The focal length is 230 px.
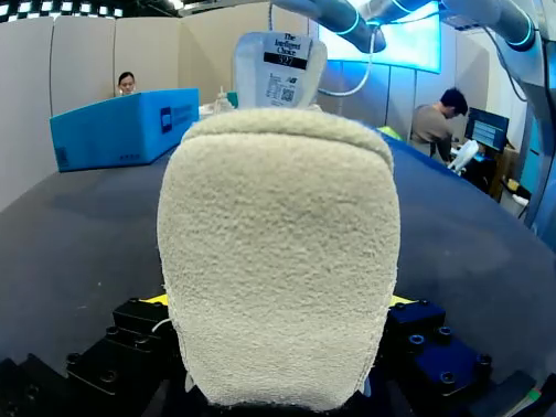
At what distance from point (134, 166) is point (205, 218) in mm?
448

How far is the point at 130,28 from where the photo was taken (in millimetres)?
1522

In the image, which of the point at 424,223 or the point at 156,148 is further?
the point at 156,148

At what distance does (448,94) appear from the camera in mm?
1286

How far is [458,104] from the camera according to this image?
1.25m

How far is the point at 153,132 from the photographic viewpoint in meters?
0.40

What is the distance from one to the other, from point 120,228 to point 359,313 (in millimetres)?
248

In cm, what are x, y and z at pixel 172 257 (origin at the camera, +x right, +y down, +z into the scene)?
(-2.5, 1.2, 5.1)

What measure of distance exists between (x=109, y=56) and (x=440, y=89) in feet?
11.28

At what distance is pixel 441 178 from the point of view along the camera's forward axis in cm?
37.0

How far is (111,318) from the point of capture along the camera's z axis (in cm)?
11.8

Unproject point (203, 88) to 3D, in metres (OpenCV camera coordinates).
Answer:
(-0.831, -1.318, 2.250)

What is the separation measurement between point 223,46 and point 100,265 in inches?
101.91

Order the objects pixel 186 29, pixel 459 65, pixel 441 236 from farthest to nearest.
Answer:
pixel 186 29 > pixel 459 65 > pixel 441 236

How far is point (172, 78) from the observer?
7.165 feet

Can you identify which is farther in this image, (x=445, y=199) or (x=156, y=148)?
(x=156, y=148)

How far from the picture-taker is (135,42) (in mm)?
1650
